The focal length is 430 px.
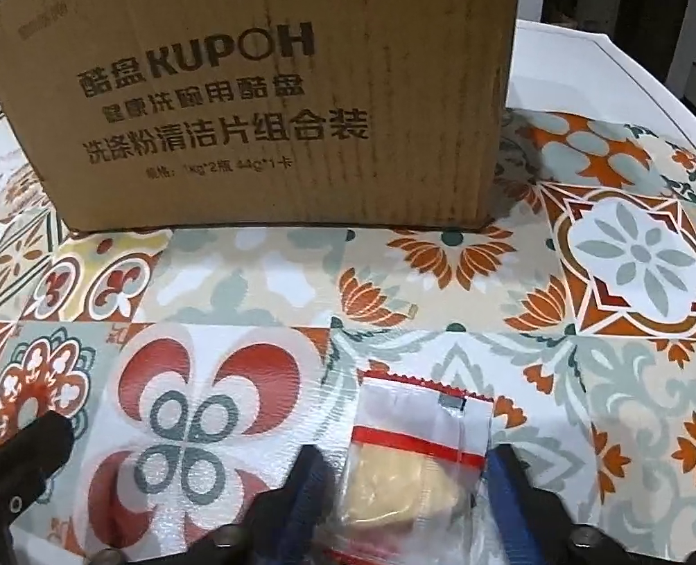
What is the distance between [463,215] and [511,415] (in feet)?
0.28

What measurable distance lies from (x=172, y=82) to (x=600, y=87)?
1.098 ft

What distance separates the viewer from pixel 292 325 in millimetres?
160

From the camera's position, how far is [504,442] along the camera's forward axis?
0.12m

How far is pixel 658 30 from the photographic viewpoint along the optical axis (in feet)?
5.92

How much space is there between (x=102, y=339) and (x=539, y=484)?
183mm

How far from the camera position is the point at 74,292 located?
0.630 feet

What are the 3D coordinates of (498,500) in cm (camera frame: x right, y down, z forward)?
(3.9, 5.7, 9.6)

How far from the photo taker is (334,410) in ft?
0.44

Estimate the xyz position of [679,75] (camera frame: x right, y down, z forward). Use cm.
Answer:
(179.0, -128.1, 168.0)

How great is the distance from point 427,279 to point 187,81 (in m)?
0.12

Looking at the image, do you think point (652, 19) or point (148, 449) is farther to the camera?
point (652, 19)

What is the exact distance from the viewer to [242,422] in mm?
136

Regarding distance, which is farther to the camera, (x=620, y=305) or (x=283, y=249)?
(x=283, y=249)

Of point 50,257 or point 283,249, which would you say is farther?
point 50,257

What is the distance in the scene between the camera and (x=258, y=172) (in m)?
0.17

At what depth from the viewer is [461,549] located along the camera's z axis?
99 millimetres

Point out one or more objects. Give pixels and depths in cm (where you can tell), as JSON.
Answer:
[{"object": "brown cardboard box", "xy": [261, 71], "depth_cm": 13.5}, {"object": "patterned tablecloth", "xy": [641, 264], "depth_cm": 16.2}, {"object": "clear snack packet", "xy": [413, 471]}]
